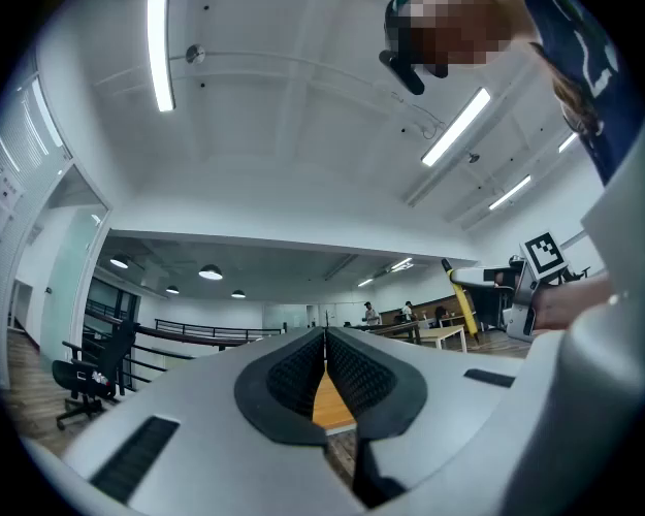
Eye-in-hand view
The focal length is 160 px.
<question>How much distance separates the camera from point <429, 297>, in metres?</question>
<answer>Approximately 5.439 metres.</answer>
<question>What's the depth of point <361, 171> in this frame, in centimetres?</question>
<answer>Approximately 285.6 centimetres.</answer>
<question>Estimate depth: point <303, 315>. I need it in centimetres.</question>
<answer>Approximately 722.2 centimetres.</answer>
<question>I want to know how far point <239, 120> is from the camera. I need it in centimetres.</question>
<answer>Approximately 176.2 centimetres.</answer>
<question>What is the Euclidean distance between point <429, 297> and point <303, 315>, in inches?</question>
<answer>Approximately 221.0 inches.</answer>
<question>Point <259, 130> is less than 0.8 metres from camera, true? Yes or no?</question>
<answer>No.</answer>
